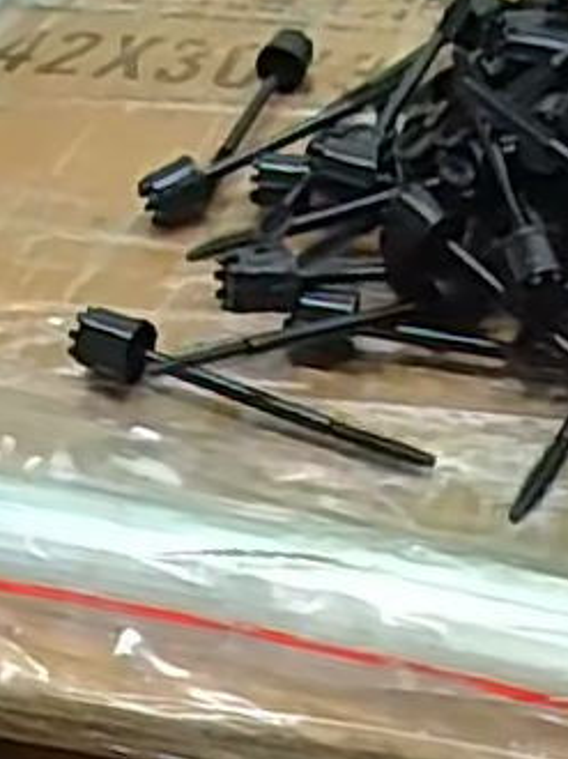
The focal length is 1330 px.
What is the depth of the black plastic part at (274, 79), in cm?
38.2
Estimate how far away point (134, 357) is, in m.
0.286
